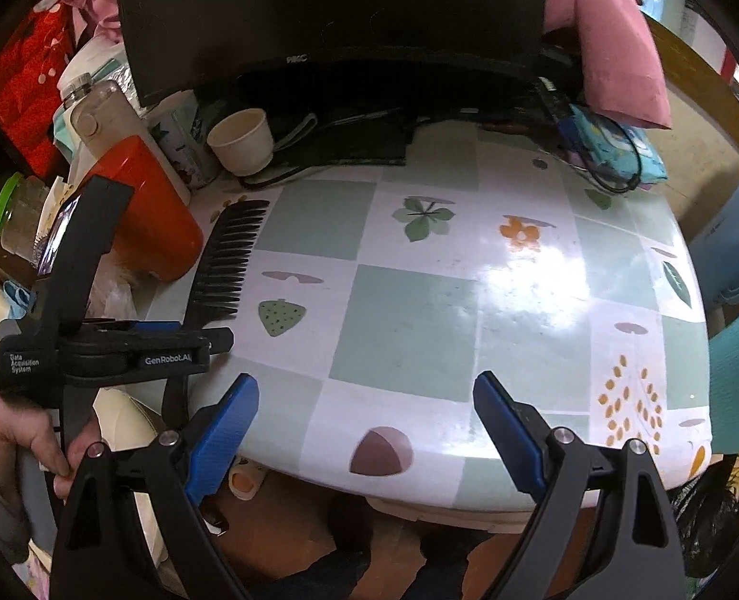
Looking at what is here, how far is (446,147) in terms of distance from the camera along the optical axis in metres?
0.29

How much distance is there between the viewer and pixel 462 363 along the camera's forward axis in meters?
0.20

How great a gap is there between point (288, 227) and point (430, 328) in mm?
160

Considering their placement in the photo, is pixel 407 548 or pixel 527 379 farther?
pixel 407 548

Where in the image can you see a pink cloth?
(613, 63)

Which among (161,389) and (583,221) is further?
(583,221)

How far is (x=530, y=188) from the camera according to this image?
25.9cm

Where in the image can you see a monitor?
(327,35)

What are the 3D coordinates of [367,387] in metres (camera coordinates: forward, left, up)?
(0.196, 0.001, -0.060)

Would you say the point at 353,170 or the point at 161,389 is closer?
the point at 161,389

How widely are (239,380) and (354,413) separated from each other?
0.11 m

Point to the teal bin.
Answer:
[728,388]

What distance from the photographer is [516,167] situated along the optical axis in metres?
0.27

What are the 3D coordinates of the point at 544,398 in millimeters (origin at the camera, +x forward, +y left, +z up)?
(176, -125, -70)

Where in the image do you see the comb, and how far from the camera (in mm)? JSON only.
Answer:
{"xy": [226, 259], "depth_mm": 258}

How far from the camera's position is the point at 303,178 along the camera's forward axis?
294 mm

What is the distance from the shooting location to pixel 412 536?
2.233ft

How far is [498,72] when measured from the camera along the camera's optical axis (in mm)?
215

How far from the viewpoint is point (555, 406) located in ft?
0.56

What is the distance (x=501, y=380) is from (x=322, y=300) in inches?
5.78

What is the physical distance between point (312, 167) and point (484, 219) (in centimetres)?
19.0
